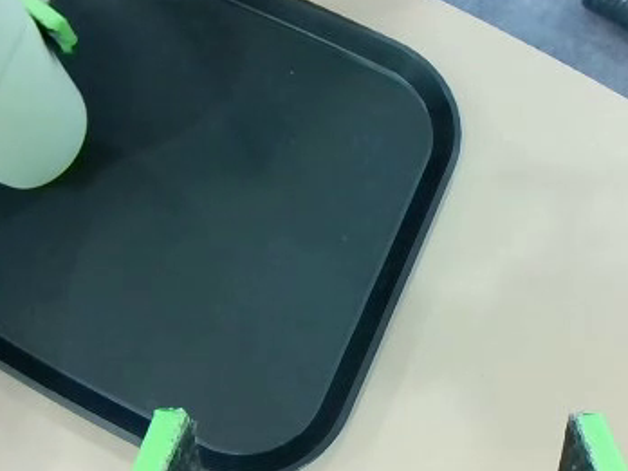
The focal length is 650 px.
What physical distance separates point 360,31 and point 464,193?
115mm

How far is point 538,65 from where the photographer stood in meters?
0.396

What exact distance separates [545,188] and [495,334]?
9.5 centimetres

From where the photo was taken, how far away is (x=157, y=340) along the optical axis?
1.104 ft

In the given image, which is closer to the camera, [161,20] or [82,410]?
[82,410]

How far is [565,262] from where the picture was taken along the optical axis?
0.366 metres

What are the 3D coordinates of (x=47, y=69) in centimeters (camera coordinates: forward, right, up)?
(26.8, -11.9, 7.3)

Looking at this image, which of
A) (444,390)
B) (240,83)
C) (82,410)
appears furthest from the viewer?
(240,83)

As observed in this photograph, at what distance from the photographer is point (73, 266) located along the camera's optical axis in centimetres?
34.2

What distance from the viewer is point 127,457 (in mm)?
324

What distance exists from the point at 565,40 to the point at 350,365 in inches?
52.01

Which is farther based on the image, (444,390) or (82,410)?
(444,390)

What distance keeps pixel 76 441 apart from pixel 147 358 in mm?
61

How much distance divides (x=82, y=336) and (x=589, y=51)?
4.607 ft

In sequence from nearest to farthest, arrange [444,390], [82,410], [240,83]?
[82,410] → [444,390] → [240,83]

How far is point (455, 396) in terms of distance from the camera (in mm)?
345

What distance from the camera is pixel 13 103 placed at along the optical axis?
0.242 m

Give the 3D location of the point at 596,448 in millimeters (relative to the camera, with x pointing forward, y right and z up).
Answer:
(107, 51, -39)

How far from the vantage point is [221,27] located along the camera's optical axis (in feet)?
1.252

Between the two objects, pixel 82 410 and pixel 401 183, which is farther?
pixel 401 183

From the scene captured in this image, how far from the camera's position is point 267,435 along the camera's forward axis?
32.9 centimetres

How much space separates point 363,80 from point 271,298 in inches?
5.51

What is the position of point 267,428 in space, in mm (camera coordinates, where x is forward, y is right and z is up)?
(330, -25, -100)
